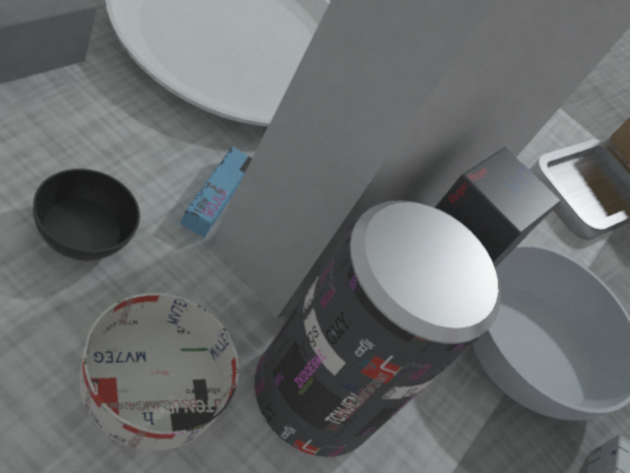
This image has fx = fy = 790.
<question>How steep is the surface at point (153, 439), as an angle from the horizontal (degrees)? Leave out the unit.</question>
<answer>86</answer>
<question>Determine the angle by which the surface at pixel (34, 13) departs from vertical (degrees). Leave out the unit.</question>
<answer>88</answer>
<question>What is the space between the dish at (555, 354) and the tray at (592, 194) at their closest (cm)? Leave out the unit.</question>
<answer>6.9</answer>
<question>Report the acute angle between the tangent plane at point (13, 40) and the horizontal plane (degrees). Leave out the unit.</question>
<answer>90</answer>
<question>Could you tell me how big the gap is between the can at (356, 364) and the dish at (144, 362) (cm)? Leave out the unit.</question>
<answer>1.3</answer>
